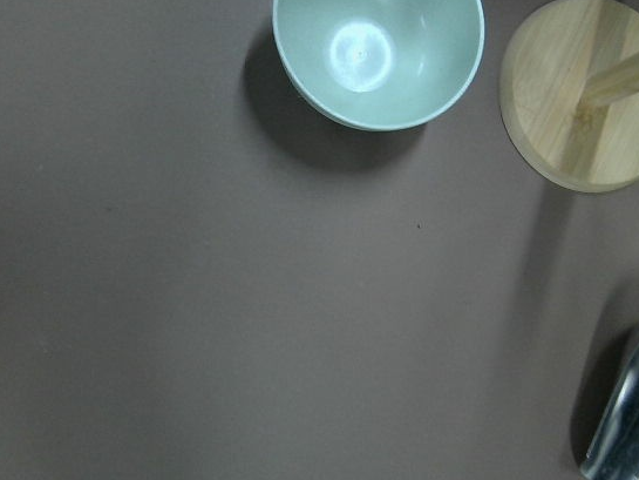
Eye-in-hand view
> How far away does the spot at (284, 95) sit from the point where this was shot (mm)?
374 mm
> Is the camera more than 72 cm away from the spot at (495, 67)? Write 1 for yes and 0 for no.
0
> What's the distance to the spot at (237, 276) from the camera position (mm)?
363 mm
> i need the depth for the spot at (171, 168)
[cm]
35.9 cm
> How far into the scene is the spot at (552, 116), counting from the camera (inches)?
15.7 in
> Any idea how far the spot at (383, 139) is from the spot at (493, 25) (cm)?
12.3 cm
